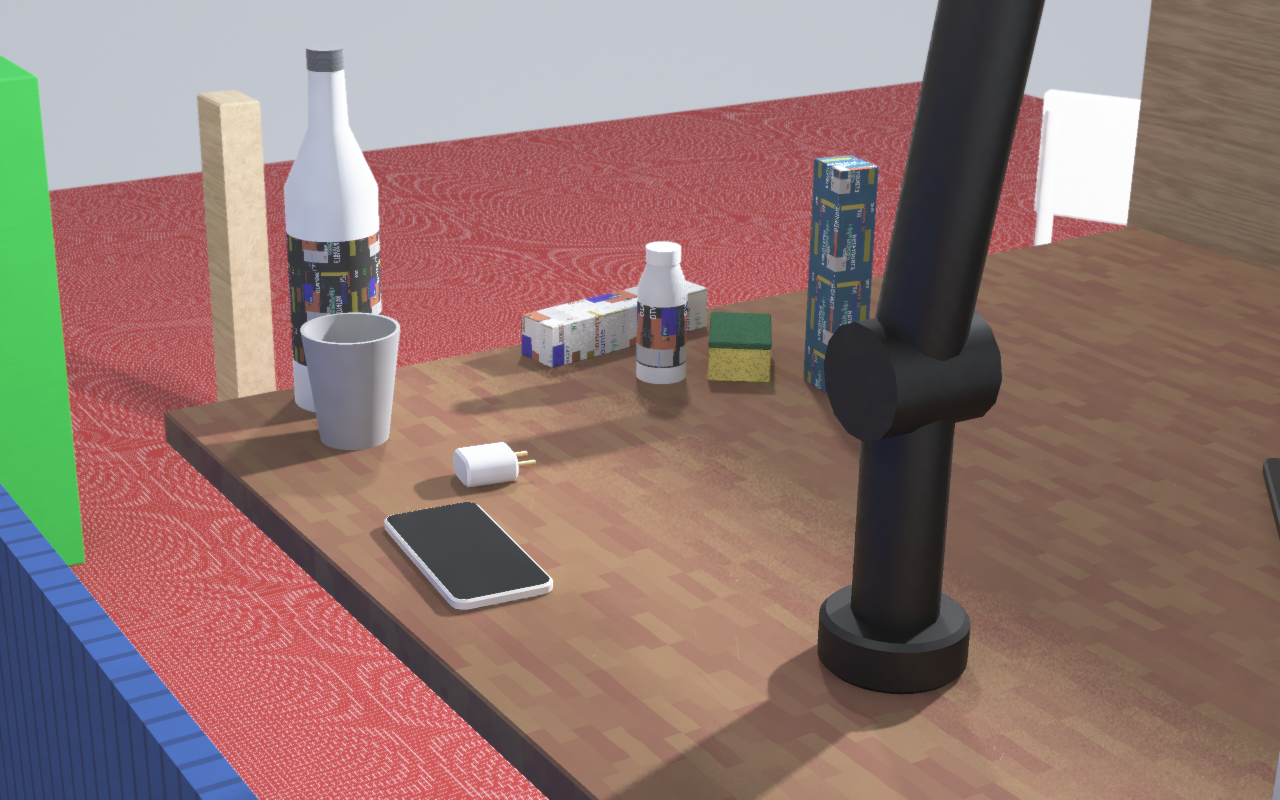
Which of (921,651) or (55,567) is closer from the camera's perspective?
(55,567)

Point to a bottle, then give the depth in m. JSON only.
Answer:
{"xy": [661, 316], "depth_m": 1.655}

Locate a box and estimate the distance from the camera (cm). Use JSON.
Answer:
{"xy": [594, 326], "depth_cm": 173.0}

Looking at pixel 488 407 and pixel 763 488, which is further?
pixel 488 407

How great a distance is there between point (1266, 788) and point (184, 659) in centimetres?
229.4

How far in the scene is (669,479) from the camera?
1.48 m

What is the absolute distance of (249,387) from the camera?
386.6 cm

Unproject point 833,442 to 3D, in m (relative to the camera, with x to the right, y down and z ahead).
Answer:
(0.158, 0.035, 1.556)

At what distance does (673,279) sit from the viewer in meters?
1.65

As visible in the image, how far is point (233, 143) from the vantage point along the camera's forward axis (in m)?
3.68

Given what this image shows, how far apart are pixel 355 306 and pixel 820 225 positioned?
40.0cm

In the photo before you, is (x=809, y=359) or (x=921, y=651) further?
(x=809, y=359)

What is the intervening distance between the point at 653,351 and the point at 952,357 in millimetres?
580

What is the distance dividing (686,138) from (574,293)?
180.7cm

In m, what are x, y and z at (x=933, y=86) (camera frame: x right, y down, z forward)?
(0.160, -0.171, 1.039)

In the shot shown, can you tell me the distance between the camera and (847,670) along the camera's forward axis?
1.18 m

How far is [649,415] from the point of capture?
5.270ft

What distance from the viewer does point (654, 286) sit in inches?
64.92

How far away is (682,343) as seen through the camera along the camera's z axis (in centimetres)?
167.4
